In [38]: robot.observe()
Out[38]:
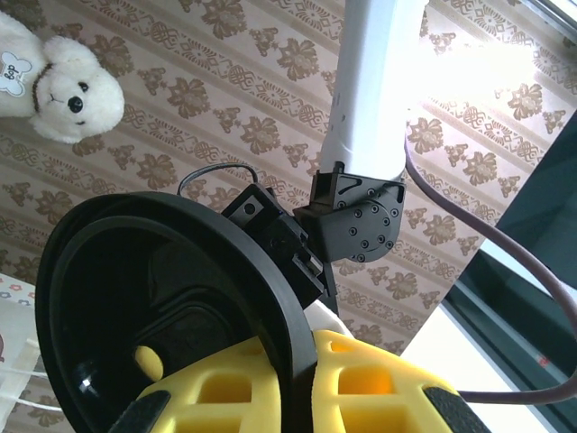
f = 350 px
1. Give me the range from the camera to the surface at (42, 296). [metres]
about 0.108 m
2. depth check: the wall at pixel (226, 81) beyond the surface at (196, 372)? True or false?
true
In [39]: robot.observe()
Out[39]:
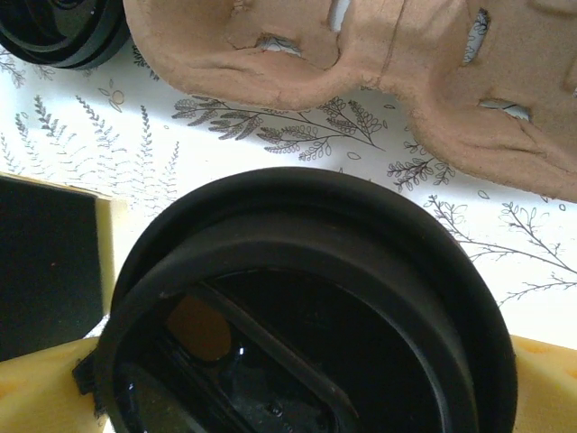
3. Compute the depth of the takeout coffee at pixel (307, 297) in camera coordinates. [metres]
about 0.071 m
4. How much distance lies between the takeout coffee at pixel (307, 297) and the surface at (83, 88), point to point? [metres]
about 0.198 m
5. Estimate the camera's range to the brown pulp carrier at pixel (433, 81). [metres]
about 0.127 m
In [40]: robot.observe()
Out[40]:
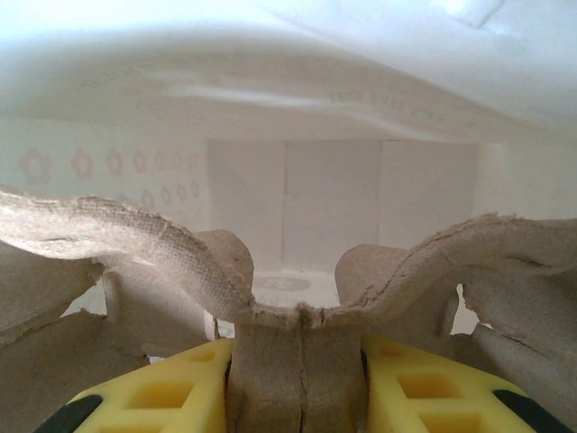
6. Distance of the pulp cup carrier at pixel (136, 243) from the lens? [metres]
about 0.071 m
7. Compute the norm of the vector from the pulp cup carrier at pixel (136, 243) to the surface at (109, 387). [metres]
about 0.027 m
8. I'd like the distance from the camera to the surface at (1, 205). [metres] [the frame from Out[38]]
about 0.618 m
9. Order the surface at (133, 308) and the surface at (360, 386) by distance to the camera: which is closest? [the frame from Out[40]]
the surface at (360, 386)
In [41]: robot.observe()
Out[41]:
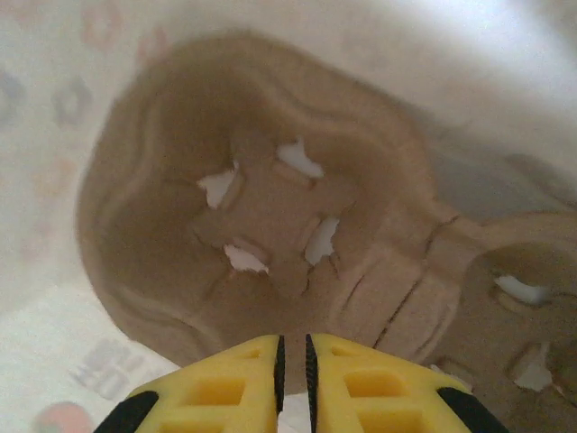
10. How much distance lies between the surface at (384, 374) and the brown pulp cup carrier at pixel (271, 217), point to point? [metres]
about 0.092 m
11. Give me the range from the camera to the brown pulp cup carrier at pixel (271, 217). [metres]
about 0.153 m
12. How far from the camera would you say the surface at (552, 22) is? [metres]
about 0.122 m
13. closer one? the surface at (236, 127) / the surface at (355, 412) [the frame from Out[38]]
the surface at (355, 412)
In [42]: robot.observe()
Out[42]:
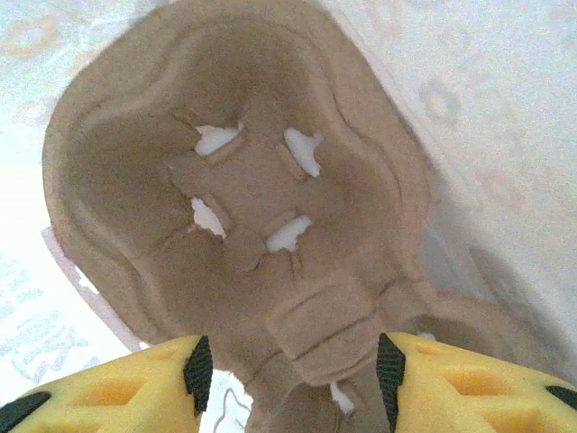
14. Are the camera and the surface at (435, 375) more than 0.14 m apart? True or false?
false
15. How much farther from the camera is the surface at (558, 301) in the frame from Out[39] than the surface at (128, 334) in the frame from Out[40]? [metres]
0.047 m
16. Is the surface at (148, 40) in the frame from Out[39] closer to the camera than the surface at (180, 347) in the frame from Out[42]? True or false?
false
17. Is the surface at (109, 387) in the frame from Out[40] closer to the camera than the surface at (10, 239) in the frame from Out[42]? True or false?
true
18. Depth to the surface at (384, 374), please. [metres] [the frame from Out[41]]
about 0.071 m
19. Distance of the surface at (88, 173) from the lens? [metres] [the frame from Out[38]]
about 0.615 m
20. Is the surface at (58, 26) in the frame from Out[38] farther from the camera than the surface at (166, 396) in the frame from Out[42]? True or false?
true
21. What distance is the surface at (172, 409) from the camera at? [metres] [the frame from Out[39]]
about 0.078 m
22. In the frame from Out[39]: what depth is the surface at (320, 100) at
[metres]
about 0.125 m
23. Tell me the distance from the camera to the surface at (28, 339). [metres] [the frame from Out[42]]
about 0.185 m
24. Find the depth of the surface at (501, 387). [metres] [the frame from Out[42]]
about 0.068 m
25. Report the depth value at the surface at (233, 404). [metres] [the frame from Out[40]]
about 0.070 m
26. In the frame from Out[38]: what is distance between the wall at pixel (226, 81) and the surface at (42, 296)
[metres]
about 0.544 m
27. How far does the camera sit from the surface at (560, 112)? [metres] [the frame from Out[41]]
about 0.129 m
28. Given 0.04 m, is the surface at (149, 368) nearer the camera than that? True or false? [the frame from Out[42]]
false
